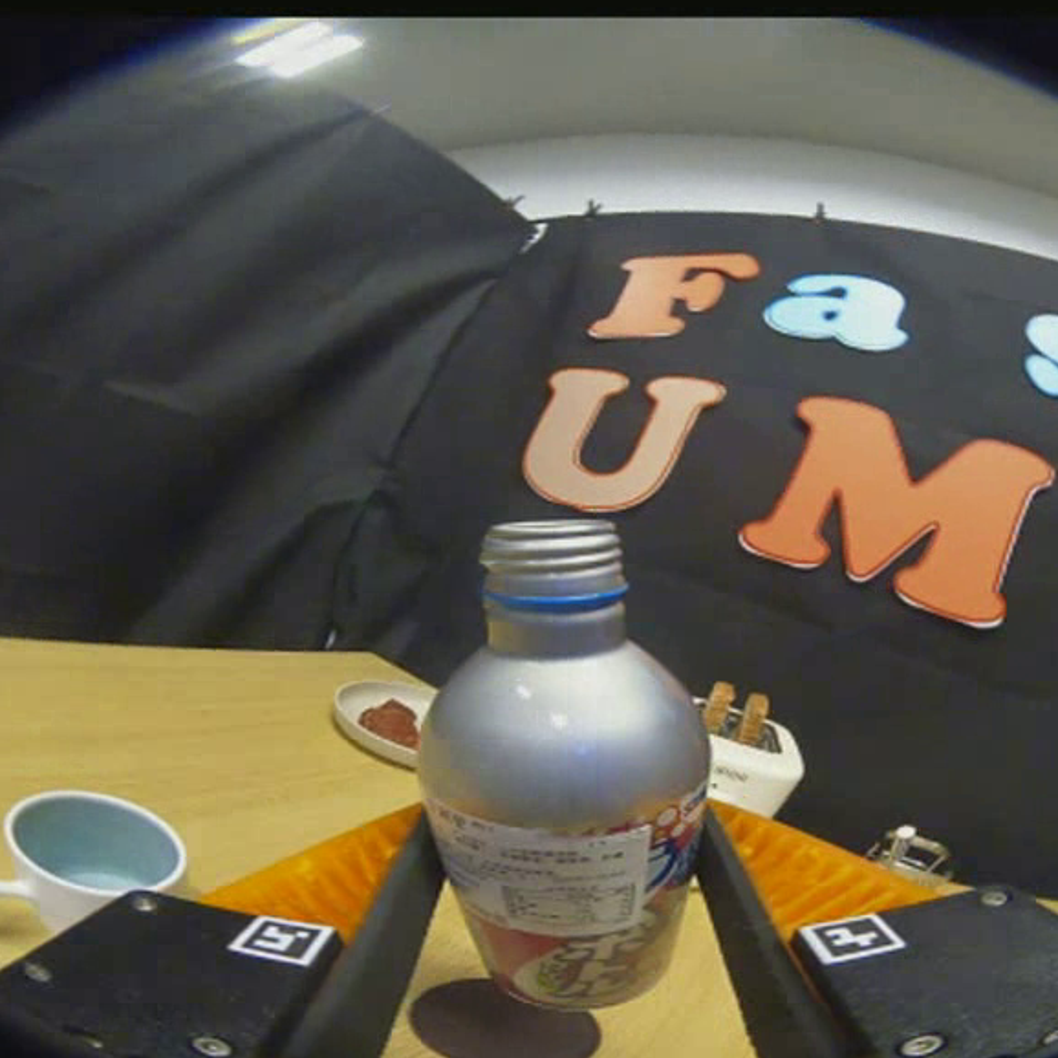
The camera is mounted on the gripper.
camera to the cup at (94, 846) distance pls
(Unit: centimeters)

17.8 cm

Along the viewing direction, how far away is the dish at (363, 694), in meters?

0.642 m

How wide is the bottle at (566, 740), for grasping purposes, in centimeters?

5.7 cm

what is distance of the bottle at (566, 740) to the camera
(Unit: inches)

4.1 in

